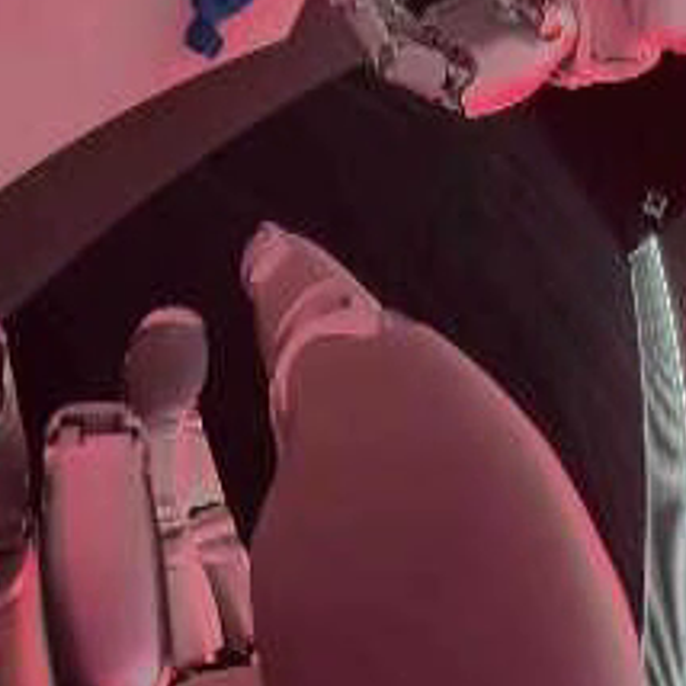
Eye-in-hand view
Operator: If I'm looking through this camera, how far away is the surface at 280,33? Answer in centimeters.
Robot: 39.1
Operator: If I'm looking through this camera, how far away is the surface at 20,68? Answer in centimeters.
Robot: 15.1
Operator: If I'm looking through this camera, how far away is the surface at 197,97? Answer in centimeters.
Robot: 34.1
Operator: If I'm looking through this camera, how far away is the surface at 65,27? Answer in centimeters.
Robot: 16.0
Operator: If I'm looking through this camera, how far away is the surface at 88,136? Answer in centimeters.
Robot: 24.2
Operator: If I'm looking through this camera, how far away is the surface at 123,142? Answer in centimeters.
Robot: 28.4
